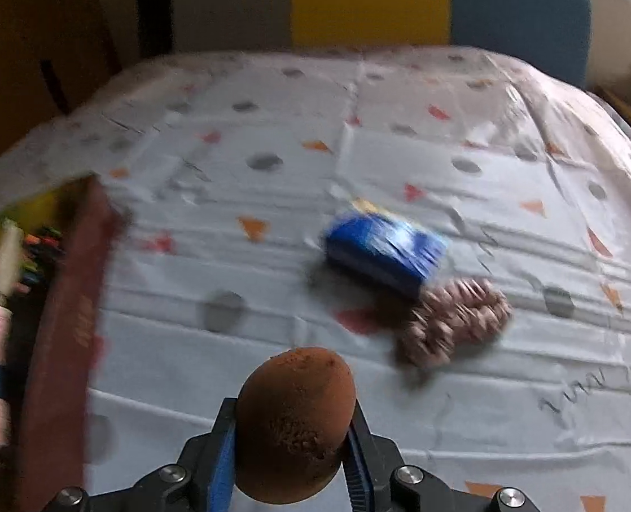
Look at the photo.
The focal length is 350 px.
closer one? the spot at pixel [356, 112] / the spot at pixel [359, 275] spot at pixel [359, 275]
closer one? the spot at pixel [287, 175] / the spot at pixel [144, 314] spot at pixel [144, 314]
closer one? the spot at pixel [242, 118] / the spot at pixel [376, 243] spot at pixel [376, 243]
